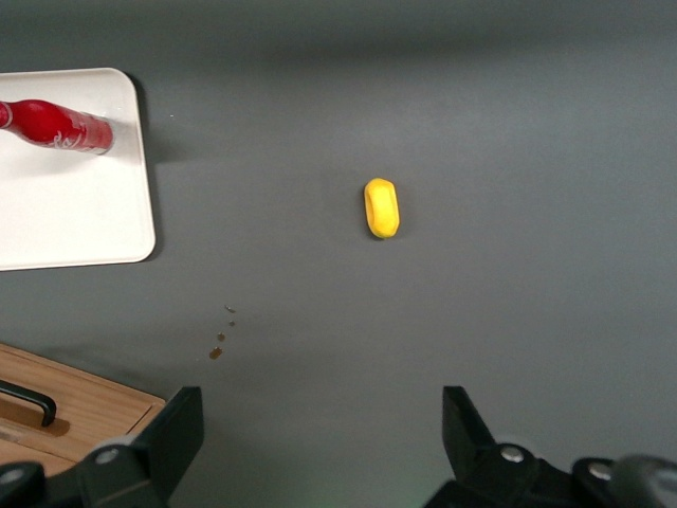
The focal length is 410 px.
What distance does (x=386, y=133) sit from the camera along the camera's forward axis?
1.894 feet

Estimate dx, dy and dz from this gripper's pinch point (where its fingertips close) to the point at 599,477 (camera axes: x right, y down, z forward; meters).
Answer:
(0.064, -0.006, -0.070)

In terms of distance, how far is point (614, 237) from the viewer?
2.004 ft

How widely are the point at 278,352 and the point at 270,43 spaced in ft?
1.458

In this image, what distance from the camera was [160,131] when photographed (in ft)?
1.867

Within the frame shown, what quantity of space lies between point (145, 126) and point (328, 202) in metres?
0.277

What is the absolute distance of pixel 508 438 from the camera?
0.658 metres

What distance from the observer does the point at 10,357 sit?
591 mm

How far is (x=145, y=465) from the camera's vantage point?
10.5 centimetres

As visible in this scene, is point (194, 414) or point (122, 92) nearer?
point (194, 414)

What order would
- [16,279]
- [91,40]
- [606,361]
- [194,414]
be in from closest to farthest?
[194,414] → [91,40] → [16,279] → [606,361]

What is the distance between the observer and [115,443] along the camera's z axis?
0.350 ft

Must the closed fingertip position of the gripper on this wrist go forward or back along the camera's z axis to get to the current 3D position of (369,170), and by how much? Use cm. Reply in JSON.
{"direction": "forward", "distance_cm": 43.0}

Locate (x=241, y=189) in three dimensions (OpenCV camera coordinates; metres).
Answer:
(-0.146, -0.093, 0.584)

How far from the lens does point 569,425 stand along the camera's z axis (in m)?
0.658

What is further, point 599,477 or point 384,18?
point 384,18

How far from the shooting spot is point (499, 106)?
0.576 meters

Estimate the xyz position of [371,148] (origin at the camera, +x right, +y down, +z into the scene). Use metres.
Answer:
(0.040, -0.151, 0.580)

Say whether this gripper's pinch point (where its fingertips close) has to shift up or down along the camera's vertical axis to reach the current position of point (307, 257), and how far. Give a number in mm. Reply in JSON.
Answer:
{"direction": "up", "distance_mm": 49}

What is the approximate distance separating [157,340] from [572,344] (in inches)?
25.35

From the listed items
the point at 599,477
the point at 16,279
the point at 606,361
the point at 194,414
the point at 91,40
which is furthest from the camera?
the point at 606,361

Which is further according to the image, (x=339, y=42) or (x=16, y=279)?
(x=16, y=279)

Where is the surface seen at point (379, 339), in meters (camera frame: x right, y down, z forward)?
(0.055, 0.130, 0.625)

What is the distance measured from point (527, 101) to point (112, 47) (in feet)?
1.904

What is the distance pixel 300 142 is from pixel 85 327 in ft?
1.402

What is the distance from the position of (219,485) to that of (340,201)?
497 millimetres

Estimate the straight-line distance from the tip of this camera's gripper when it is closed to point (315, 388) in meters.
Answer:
0.506
